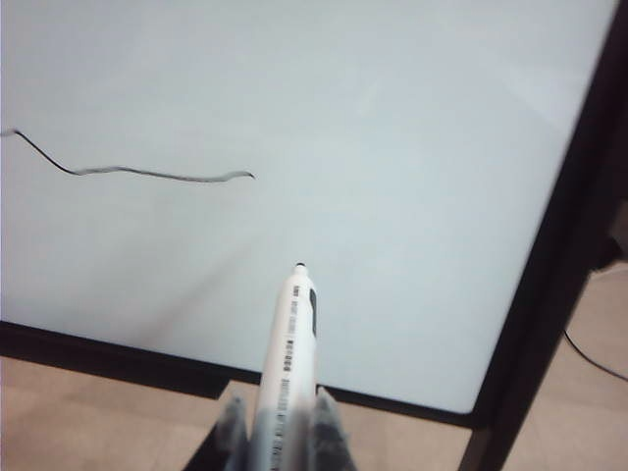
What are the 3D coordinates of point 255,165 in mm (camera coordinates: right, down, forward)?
(-45, -49, 316)

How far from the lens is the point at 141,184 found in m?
0.341

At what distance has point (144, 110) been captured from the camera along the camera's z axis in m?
0.312

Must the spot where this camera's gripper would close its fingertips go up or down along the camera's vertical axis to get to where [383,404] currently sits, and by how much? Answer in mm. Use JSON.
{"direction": "down", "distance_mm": 116}

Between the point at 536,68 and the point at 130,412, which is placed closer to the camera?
the point at 536,68

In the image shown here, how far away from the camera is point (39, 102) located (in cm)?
32.4

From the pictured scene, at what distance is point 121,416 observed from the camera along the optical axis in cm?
122.3

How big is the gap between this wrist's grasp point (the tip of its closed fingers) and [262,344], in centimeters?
30.9

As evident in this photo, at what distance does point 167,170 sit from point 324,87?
133mm

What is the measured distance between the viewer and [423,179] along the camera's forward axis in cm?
29.9

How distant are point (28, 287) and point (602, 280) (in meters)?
2.078

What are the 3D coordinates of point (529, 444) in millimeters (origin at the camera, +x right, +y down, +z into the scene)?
(551, 551, 1176)

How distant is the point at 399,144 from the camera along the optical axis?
29.1 cm

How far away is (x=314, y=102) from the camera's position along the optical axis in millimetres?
288

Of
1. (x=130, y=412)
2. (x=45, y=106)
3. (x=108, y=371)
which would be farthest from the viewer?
(x=130, y=412)

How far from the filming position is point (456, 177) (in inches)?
11.58

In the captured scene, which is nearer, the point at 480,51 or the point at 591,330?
the point at 480,51

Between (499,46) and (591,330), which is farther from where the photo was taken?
(591,330)

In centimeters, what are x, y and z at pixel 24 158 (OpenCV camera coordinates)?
(-23.0, -5.9, 34.9)

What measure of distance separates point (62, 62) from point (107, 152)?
0.066 metres

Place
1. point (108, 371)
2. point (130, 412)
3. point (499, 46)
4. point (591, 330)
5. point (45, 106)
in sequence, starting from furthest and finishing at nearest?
point (591, 330)
point (130, 412)
point (108, 371)
point (45, 106)
point (499, 46)

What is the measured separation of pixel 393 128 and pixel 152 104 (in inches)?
6.52

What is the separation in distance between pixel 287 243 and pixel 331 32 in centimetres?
15.1

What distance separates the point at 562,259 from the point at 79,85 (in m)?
0.347

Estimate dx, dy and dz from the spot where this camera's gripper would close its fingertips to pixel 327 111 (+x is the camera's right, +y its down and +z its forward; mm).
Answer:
(14, -117, 194)

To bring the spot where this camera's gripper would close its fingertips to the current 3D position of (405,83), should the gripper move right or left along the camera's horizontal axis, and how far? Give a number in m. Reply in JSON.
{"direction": "right", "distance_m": 0.061}

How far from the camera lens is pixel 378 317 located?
1.178ft
